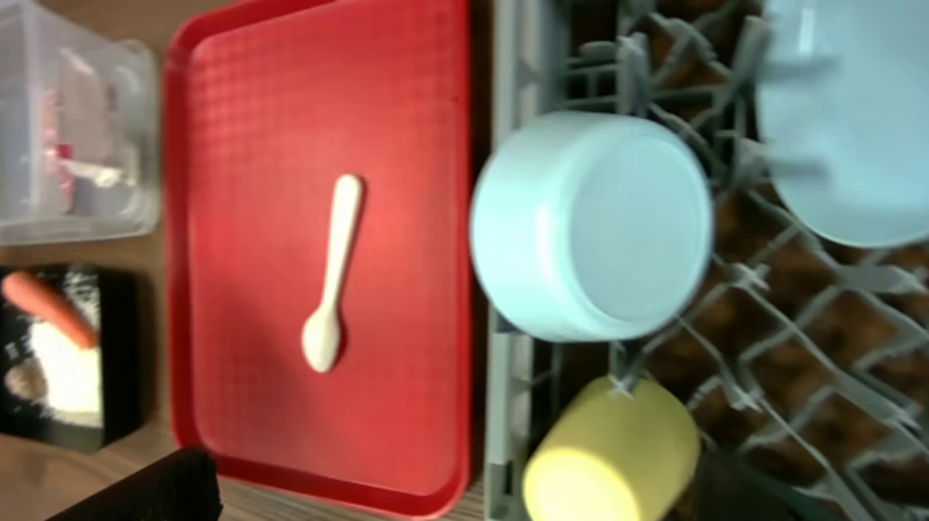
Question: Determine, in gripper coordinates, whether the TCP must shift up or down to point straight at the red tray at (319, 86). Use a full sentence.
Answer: In the end effector's frame, the vertical direction toward the red tray at (319, 86) is up.

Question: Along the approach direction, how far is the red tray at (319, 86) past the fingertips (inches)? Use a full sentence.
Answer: The approach depth from the fingertips to the red tray at (319, 86) is about 14.5 inches.

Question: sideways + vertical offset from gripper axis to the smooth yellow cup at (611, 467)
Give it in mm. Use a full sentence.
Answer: To center the smooth yellow cup at (611, 467) on the tool axis, the gripper moves 69 millimeters right and 95 millimeters down.

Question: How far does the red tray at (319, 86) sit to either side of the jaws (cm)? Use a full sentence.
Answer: The left/right displacement of the red tray at (319, 86) relative to the tool tip is 11.0 centimeters left.

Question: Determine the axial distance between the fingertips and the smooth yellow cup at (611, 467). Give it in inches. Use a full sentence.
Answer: Ignoring sideways offset, the smooth yellow cup at (611, 467) is ahead of the fingertips along the approach axis by 3.9 inches.

